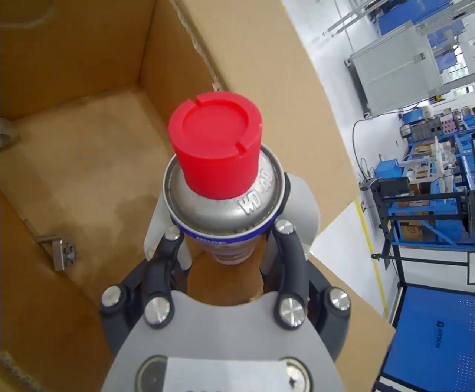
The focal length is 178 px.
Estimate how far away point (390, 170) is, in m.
2.294
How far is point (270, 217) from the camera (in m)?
0.085
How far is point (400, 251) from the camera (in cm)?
245.7
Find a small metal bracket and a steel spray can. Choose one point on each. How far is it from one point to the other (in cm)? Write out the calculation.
Small metal bracket: pixel (61, 251), depth: about 19.9 cm
Steel spray can: pixel (222, 212), depth: about 8.2 cm
Difference across the image: about 20.2 cm
Depth difference = 19.9 - 8.2 = 11.7 cm
Distance = sqrt(difference across the image^2 + depth difference^2) = sqrt(20.2^2 + 11.7^2) = 23.3 cm
